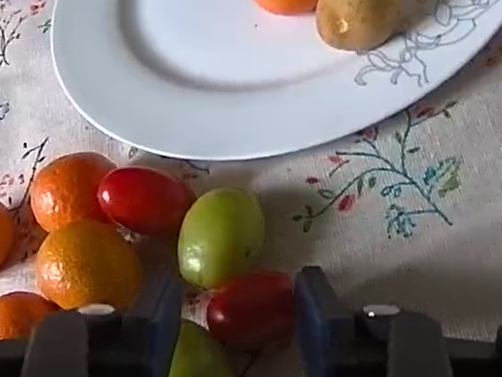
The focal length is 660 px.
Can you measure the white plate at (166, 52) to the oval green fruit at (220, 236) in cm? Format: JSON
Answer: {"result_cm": 10}
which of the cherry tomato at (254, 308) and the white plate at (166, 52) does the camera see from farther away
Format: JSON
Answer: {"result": "white plate"}
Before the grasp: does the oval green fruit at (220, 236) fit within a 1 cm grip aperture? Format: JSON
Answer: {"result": false}
